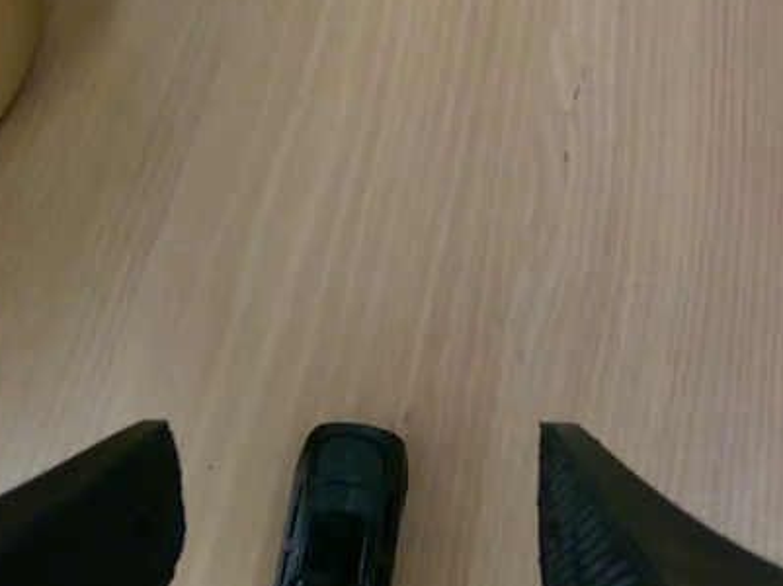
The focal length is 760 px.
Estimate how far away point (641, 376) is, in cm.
21.6
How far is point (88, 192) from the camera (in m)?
0.227
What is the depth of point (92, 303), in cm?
21.5
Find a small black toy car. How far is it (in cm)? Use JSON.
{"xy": [336, 561], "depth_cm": 17.7}
